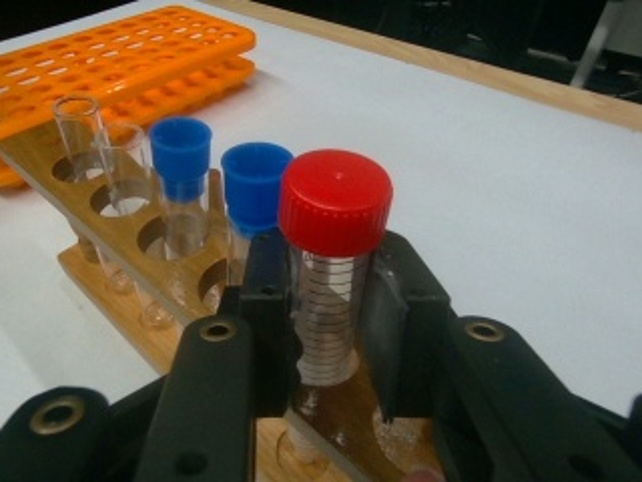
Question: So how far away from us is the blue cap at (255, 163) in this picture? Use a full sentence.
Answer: The blue cap at (255, 163) lies at roughly 8.4 cm from the camera.

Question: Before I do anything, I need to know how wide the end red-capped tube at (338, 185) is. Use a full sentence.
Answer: A grasp on the end red-capped tube at (338, 185) requires a jaw opening of about 1.6 cm.

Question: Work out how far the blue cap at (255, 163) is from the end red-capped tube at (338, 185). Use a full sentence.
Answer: The Euclidean distance from the blue cap at (255, 163) to the end red-capped tube at (338, 185) measures 2.3 cm.

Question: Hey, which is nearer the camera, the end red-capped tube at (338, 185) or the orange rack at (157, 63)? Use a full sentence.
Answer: For the end red-capped tube at (338, 185) versus the orange rack at (157, 63), closer to the camera is the end red-capped tube.

